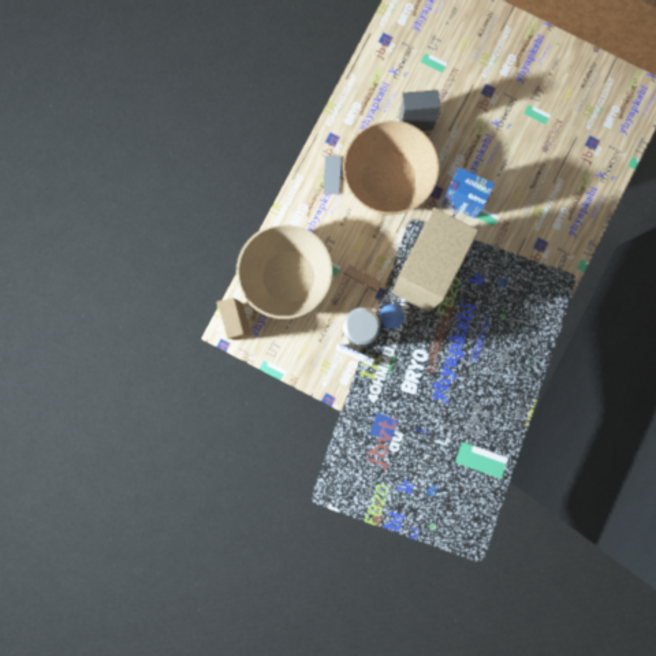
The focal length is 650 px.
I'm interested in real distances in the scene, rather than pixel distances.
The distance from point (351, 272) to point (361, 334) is 162 mm.
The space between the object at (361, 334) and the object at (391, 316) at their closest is 8 mm.
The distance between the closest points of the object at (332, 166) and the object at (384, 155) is 27 mm.
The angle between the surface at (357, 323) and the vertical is 90°.
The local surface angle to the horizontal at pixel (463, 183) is 0°.
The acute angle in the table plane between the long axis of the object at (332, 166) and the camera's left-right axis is 87°.
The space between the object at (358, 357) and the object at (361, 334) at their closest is 7 mm.
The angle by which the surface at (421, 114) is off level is 88°.
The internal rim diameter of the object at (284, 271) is 142 mm.
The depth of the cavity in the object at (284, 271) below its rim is 63 mm.
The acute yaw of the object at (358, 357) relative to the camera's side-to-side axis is 25°.
